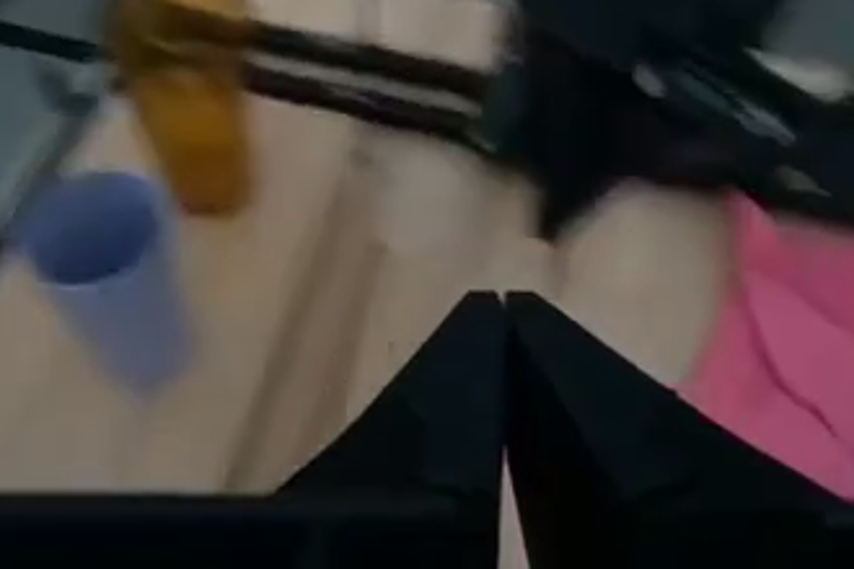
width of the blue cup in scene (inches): 2.5
